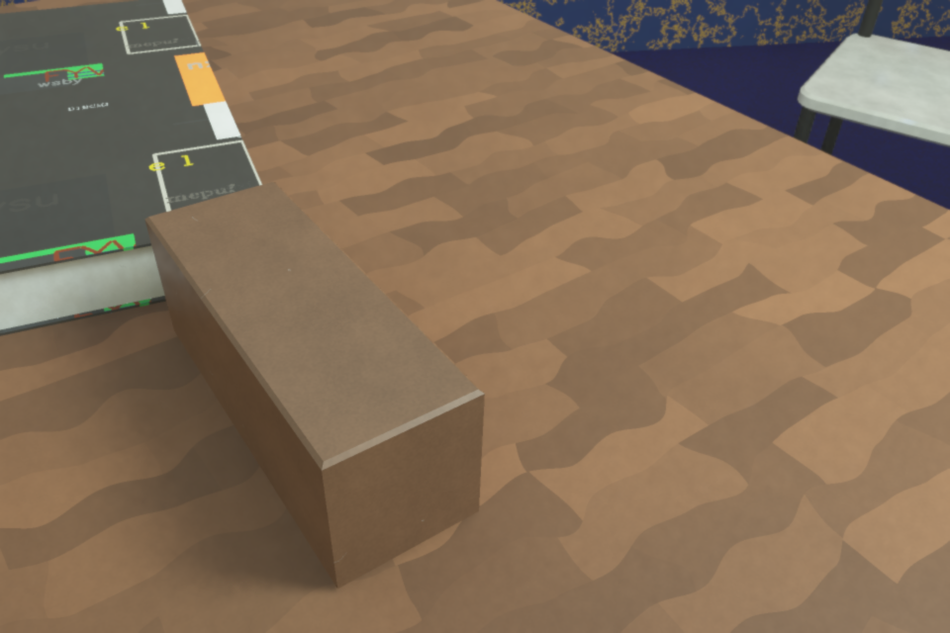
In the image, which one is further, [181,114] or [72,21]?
[72,21]

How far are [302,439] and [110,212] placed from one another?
0.488ft

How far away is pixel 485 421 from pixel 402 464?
0.196 feet

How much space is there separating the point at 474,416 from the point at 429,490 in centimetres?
2.1

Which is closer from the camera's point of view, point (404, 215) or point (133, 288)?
point (133, 288)

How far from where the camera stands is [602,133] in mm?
386

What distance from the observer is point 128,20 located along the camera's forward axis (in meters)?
0.419

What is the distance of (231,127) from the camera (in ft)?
1.077

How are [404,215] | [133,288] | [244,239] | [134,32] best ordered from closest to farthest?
[244,239], [133,288], [404,215], [134,32]

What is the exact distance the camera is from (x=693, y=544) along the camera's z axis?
0.207 metres

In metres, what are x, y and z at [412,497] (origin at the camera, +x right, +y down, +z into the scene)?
(-0.015, 0.042, 0.190)

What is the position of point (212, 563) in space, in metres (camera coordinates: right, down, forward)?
(-0.064, 0.060, 0.199)

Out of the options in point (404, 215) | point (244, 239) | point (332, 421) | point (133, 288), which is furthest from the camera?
point (404, 215)

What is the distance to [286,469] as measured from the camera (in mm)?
194

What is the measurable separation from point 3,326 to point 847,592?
0.257 meters

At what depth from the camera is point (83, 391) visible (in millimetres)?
243

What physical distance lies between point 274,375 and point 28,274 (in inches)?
4.68

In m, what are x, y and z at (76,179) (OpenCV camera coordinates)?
(-0.142, -0.049, 0.293)

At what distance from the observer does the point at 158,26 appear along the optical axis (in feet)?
1.357

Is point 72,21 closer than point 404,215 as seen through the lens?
No

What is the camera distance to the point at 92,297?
0.268 metres

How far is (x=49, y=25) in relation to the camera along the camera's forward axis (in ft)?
1.346

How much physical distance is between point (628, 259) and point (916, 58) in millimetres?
1696
